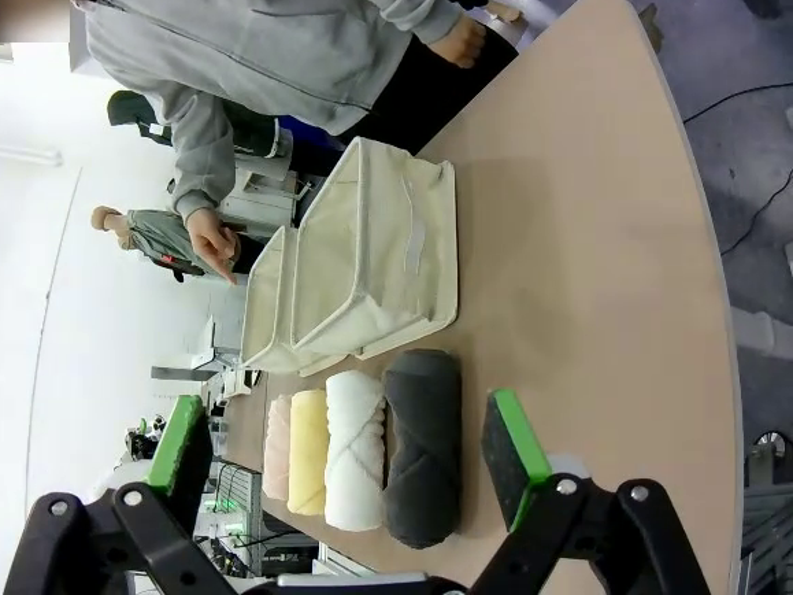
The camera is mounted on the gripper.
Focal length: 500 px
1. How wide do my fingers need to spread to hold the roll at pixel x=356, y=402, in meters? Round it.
0.07m
